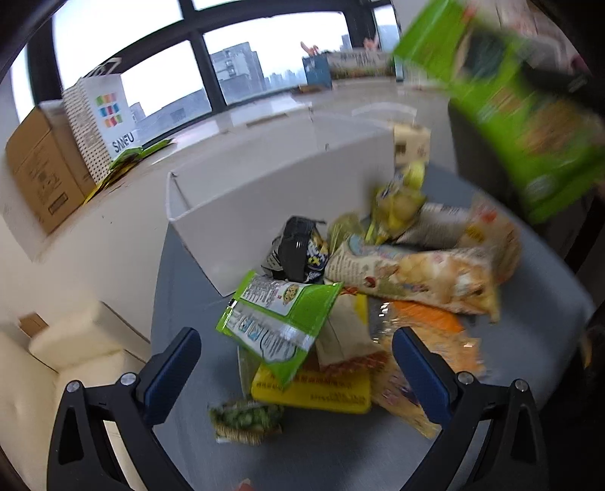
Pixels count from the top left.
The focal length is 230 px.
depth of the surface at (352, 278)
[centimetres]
Around 20.7 cm.
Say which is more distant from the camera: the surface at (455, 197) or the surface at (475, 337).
The surface at (455, 197).
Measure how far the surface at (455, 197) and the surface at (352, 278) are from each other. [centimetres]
Around 27.0 cm.
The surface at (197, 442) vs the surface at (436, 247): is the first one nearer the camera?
Yes.
